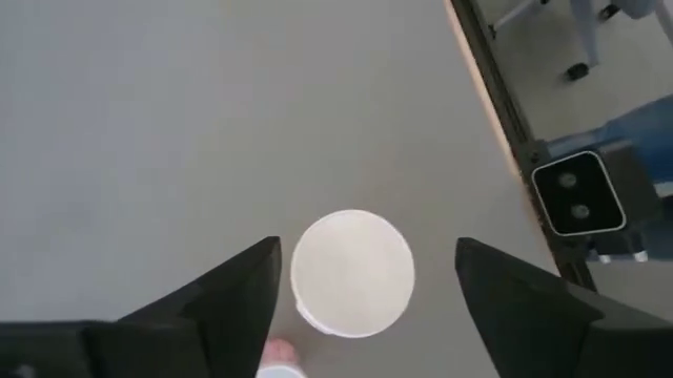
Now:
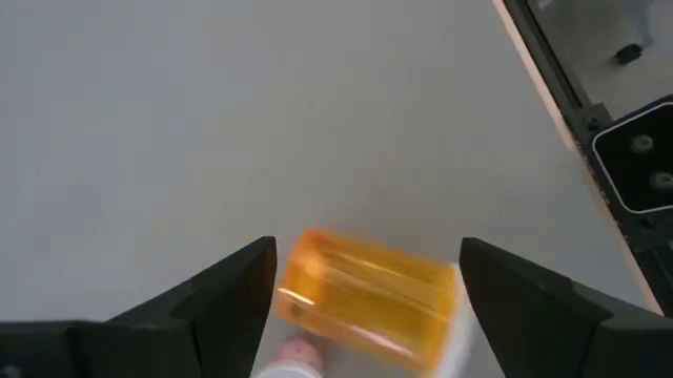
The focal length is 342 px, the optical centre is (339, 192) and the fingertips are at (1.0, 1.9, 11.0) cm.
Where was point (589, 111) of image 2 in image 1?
[532, 146]
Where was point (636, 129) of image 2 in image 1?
[565, 168]
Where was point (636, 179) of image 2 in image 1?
[562, 207]
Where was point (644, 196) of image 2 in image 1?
[567, 222]
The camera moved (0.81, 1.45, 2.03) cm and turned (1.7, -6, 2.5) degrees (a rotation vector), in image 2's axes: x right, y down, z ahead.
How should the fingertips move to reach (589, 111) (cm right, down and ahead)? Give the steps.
In image 1: (532, 146)
Lens distortion: small
With the camera's turn undone = (532, 146) rotated by (-1.7, 6, -2.5) degrees = (579, 144)
Parallax in y = 144 - 111 = 33 px
Pixels from centre = 144 - 192 = -48 px
Depth = (focal length * move down - pixels from centre * move ahead) / parallax = (342 * 1.45 - (-48) * 2.03) / 33 = (495.9 - (-97.44)) / 33 = 593.34 / 33 = 18.0 cm
Right of the camera = (x - centre x) * depth / focal length = (589 - 339) * 18.0 / 342 = 13.2 cm
Down from the camera = (y - centre y) * depth / focal length = (111 - 192) * 18.0 / 342 = -4.3 cm
From the fingertips = (right, down, depth) - fingertips = (13.2, -4.3, 18.0) - (1.0, 1.9, 11.0) = (12.2, -6.2, 7.0) cm
Between the fingers? no
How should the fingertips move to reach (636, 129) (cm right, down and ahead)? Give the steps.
In image 1: (565, 168)
Lens distortion: small
With the camera's turn undone = (565, 168) rotated by (-1.7, 6, -2.5) degrees = (619, 165)
Parallax in y = 165 - 129 = 36 px
Pixels from centre = 165 - 192 = -27 px
Depth = (focal length * move down - pixels from centre * move ahead) / parallax = (342 * 1.45 - (-27) * 2.03) / 36 = (495.9 - (-54.81)) / 36 = 550.71 / 36 = 15.3 cm
Right of the camera ≈ 13.5 cm
Down from the camera ≈ -2.8 cm
From the fingertips = (right, down, depth) - fingertips = (13.5, -2.8, 15.3) - (1.0, 1.9, 11.0) = (12.5, -4.7, 4.3) cm
Between the fingers? no
